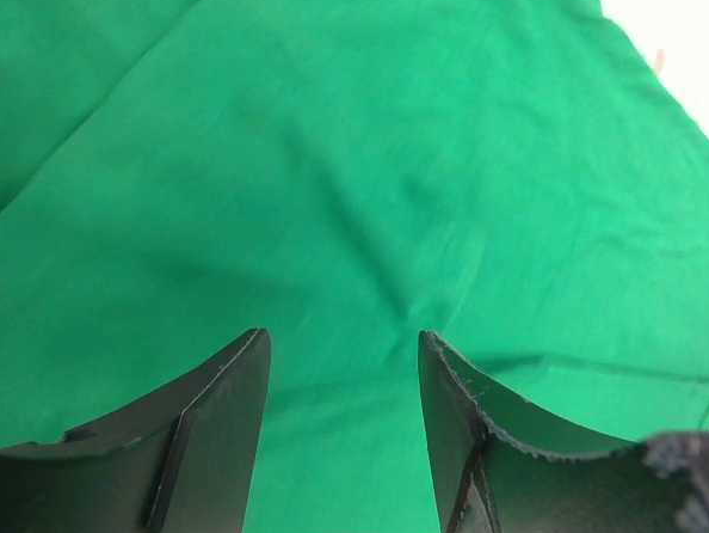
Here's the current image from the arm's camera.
| depth order point (x=575, y=286) vs point (x=20, y=436) - farther | point (x=575, y=286) |
| farther target (point (x=18, y=103), point (x=640, y=190)) | point (x=640, y=190) |
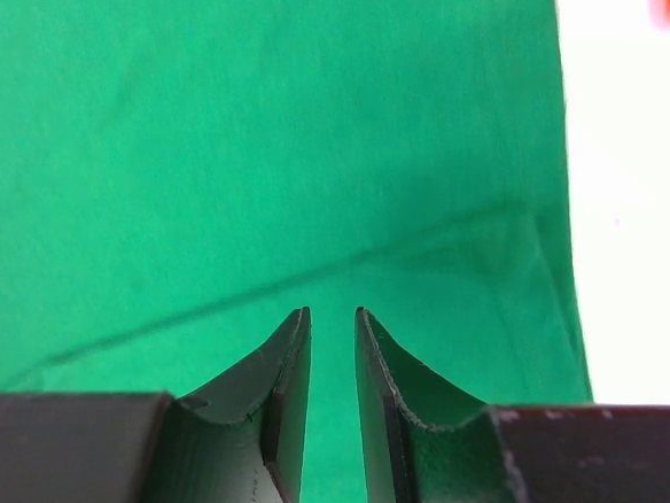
| depth order point (x=421, y=242) vs point (x=524, y=85) - farther | point (x=421, y=242) |
| farther target (point (x=375, y=340), point (x=615, y=179)) | point (x=615, y=179) |
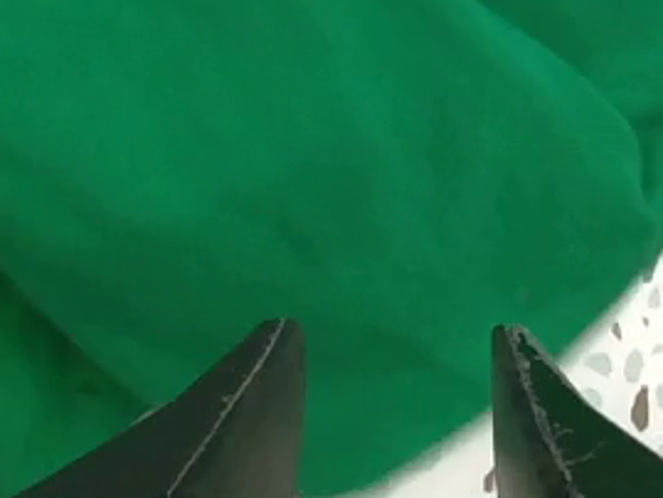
| depth order point (x=25, y=181) vs point (x=67, y=378) - farther | point (x=67, y=378) |
| farther target (point (x=405, y=486), point (x=380, y=375)) | point (x=405, y=486) |
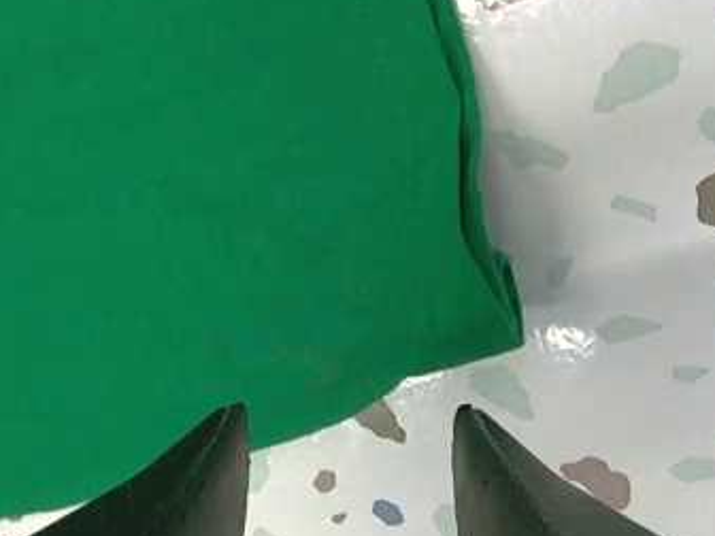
| depth order point (x=145, y=286) vs point (x=539, y=520) - farther | point (x=145, y=286) |
| farther target (point (x=471, y=449), point (x=228, y=181)) | point (x=228, y=181) |
